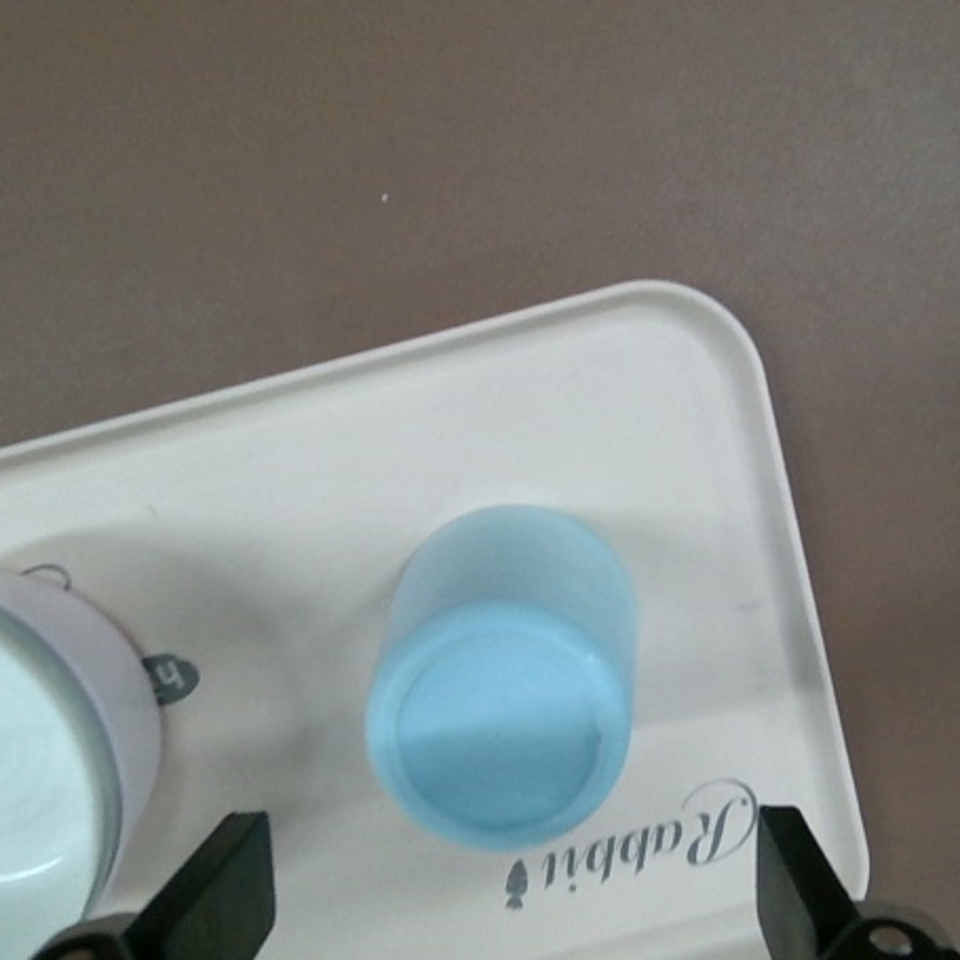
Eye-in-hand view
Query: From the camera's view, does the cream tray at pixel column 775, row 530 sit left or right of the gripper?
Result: Right.
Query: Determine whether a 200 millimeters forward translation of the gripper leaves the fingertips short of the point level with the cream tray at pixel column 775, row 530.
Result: Nope.
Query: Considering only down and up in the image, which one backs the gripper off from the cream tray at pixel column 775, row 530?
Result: Down.
